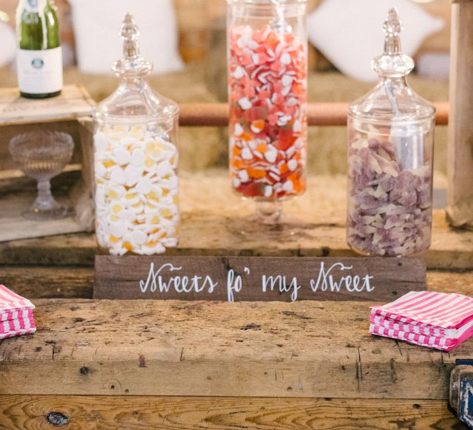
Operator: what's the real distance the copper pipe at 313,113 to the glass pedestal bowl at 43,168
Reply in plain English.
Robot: Straight-line distance, the copper pipe at 313,113 to the glass pedestal bowl at 43,168: 56 cm.
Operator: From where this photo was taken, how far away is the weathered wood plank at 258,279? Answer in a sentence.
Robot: The weathered wood plank at 258,279 appears at a camera distance of 211 cm.
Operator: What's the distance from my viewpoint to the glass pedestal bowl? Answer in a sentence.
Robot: The depth of the glass pedestal bowl is 235 cm.
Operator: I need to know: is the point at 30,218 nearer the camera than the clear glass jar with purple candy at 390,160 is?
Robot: No
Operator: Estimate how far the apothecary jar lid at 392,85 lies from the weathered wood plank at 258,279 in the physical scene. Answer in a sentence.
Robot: Measured in 3D, the distance from the weathered wood plank at 258,279 to the apothecary jar lid at 392,85 is 41 cm.
